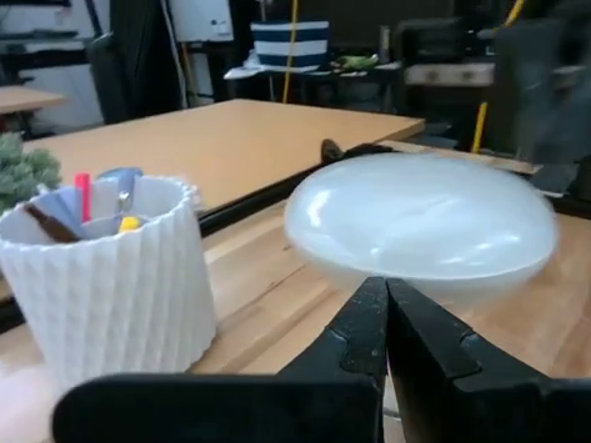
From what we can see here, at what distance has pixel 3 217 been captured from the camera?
0.26 metres

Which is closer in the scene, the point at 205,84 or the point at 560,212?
the point at 560,212

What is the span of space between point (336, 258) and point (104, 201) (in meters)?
0.24

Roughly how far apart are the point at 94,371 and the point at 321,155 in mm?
508

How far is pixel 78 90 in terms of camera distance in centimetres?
258.8

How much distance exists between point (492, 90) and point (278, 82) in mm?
2117

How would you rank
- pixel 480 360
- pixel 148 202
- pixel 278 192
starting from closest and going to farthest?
pixel 480 360 < pixel 148 202 < pixel 278 192

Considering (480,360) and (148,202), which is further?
(148,202)

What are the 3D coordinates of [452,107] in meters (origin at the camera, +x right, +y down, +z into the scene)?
(0.097, -0.070, 0.240)

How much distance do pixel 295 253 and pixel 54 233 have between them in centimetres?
22.5

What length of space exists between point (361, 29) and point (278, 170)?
1901mm

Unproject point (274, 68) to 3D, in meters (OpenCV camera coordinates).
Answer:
(-0.105, -0.799, 2.130)

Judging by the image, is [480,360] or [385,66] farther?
[385,66]

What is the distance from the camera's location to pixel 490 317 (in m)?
0.31

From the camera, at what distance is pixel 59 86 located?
8.403 feet

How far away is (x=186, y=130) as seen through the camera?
991mm

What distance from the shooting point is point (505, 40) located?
0.19 meters

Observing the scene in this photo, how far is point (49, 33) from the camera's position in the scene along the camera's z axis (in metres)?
2.50

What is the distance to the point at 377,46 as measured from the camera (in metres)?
2.21

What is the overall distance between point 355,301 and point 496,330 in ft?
0.86

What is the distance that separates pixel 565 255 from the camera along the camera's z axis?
1.231ft

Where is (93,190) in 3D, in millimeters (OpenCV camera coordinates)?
(-146, -23, 310)

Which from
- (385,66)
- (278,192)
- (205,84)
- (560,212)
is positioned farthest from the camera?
(205,84)
